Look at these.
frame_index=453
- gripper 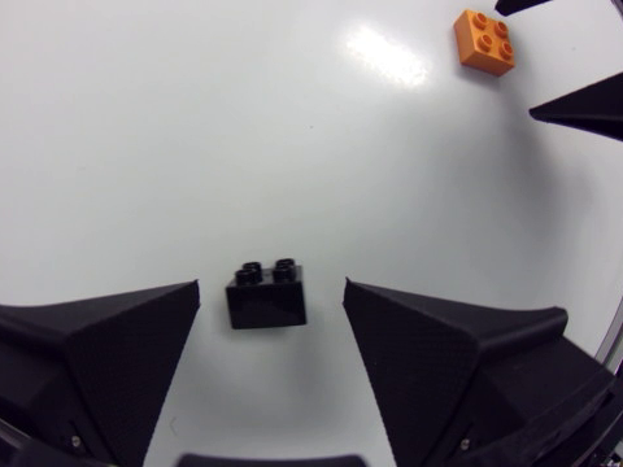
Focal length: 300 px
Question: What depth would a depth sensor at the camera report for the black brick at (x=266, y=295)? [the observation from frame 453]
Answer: It's about 12.0 centimeters away.

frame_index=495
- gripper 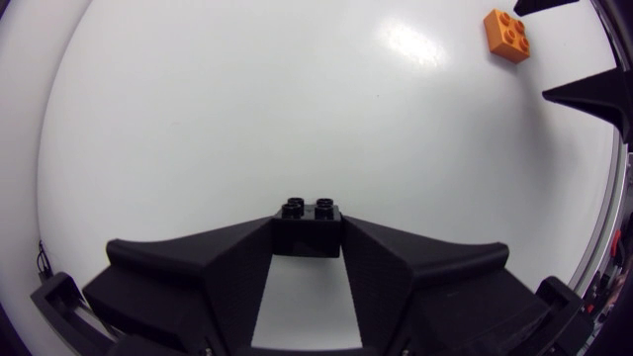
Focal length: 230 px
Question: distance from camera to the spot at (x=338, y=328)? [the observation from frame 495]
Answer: About 13.0 centimeters from the camera.

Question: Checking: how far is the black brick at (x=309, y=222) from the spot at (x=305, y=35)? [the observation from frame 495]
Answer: Best guess: 11.2 centimeters.

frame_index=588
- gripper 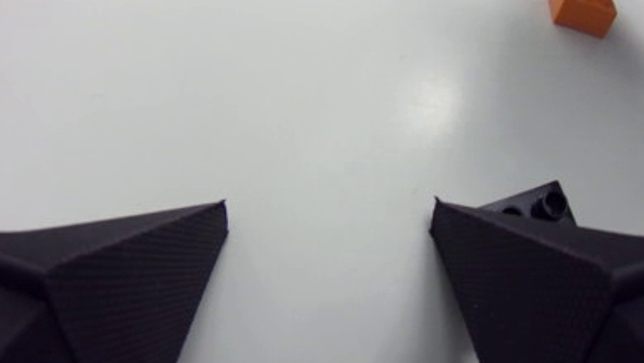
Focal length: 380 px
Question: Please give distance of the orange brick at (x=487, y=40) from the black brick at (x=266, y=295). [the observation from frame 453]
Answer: 17.9 centimeters

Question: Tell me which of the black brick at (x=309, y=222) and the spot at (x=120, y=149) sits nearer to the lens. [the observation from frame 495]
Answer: The black brick at (x=309, y=222) is the nearer one.

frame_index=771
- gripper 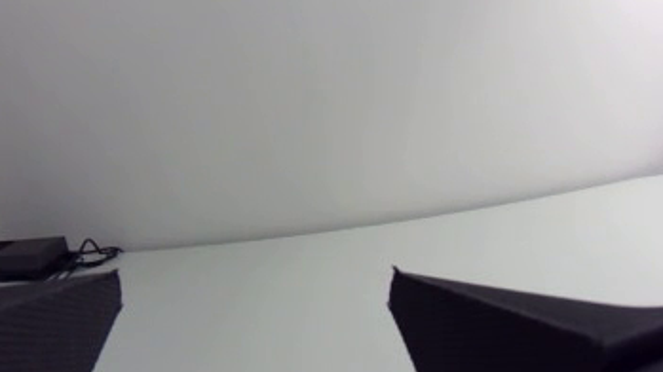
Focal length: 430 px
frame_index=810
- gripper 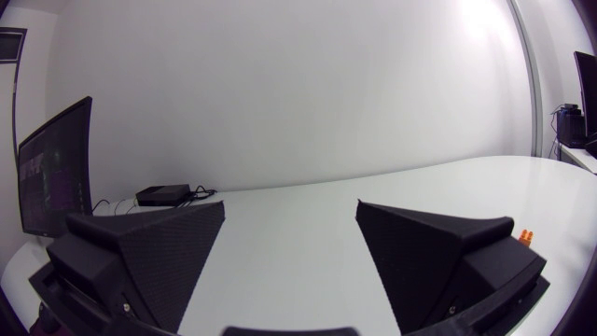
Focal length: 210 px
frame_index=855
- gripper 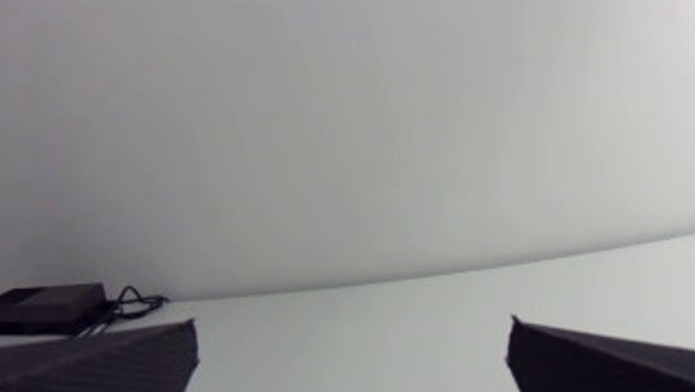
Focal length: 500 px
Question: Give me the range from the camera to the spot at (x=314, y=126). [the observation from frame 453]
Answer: 13.9 centimeters from the camera.

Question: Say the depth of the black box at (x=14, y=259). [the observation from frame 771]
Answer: It's 64.3 centimeters away.

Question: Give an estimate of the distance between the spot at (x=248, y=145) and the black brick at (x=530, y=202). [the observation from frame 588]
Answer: Straight line: 9.8 centimeters.

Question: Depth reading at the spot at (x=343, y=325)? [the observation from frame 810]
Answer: It's 19.5 centimeters away.

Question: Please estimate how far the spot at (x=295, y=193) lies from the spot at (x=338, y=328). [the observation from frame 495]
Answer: It comes to 10.8 centimeters.

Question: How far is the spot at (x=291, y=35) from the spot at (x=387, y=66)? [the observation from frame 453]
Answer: approx 5.5 centimeters

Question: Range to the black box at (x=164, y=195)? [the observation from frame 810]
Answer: Close to 71.7 centimeters.

